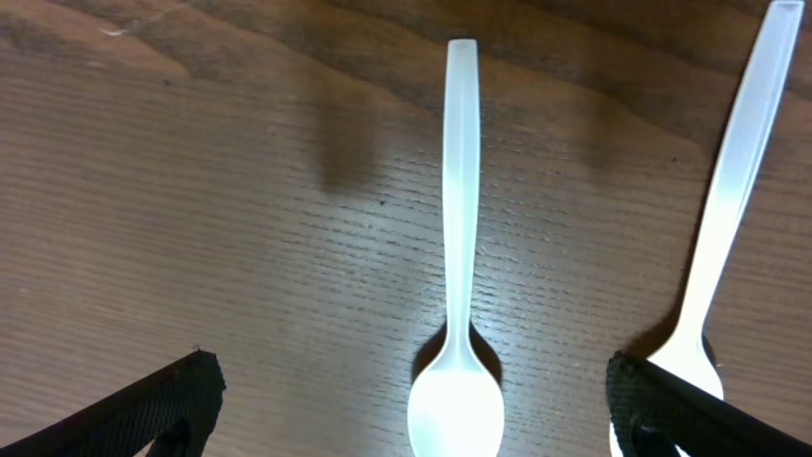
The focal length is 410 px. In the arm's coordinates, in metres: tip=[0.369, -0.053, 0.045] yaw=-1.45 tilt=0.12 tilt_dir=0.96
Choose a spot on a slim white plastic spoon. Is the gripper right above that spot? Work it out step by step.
Slim white plastic spoon: at (458, 254)
Going straight down, the gripper lands at: (420, 266)
Gap right in the image ≈ 0.013 m
Gap up in the image ≈ 0.006 m
Image right, in the arm's axes = (cos(yaw), sin(yaw)) = (cos(-1.45), sin(-1.45)) = (0.121, -0.993)
Image up, in the arm's axes = (-sin(yaw), cos(yaw)) = (0.993, 0.121)
Move = gap right * image right + gap up * image up = 0.013 * (0.121, -0.993) + 0.006 * (0.993, 0.121) = (0.008, -0.012) m
Goal = tip + move = (0.369, -0.053) + (0.008, -0.012) = (0.377, -0.065) m
Length of the move = sqrt(0.008^2 + (-0.012)^2) = 0.014 m
Lined up (within 0.02 m)? 0.014 < 0.02, so yes
